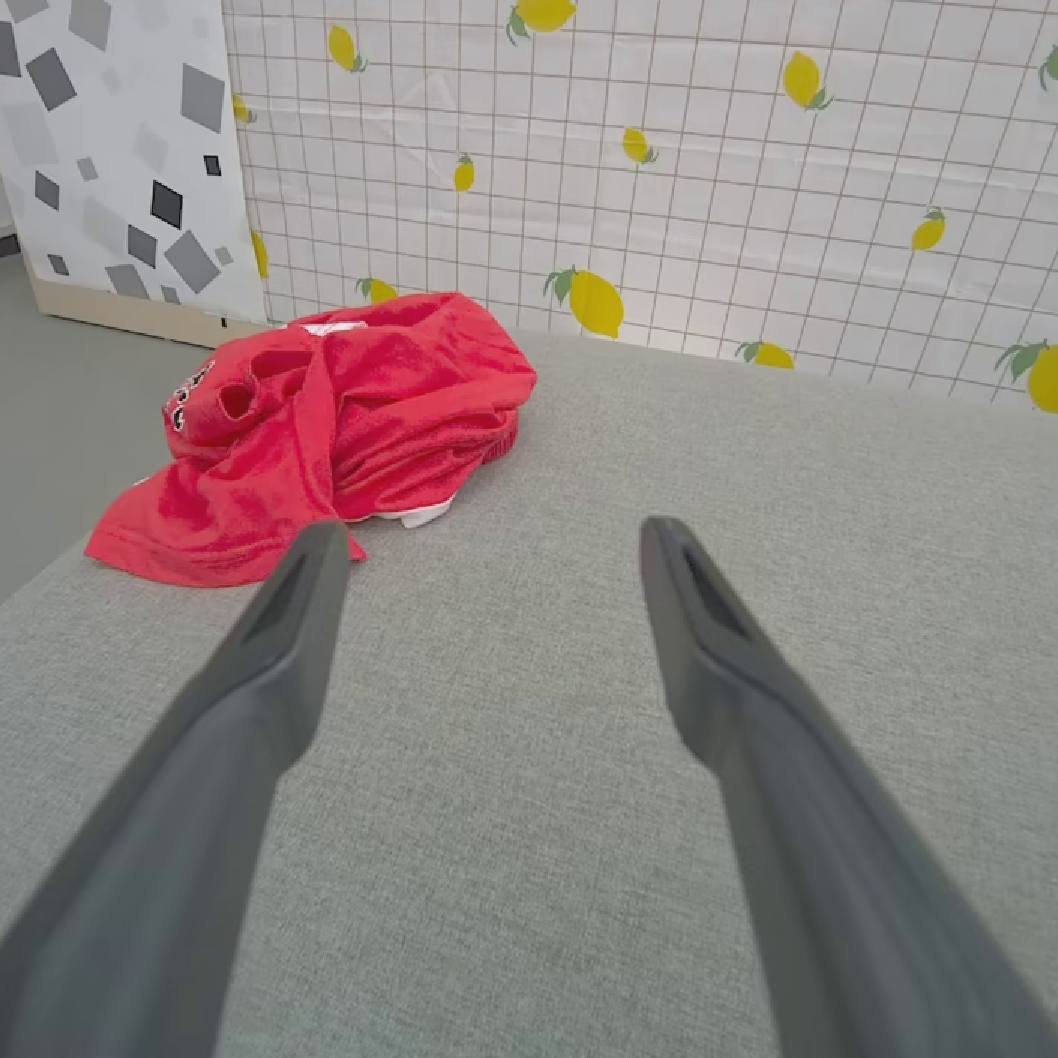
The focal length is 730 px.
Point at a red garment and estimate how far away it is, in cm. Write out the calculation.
Location: (342, 425)
Edges: (97, 525), (513, 345)
Apparent size = sqrt((513 - 97)^2 + (525 - 345)^2) = 453 px
Real size ≈ 23.2 cm
Depth = focal length * real size / apparent size = 730 * 23.2 / 453 = 37.4 cm
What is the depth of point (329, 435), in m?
0.333
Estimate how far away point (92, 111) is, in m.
1.155
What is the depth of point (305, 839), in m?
0.239
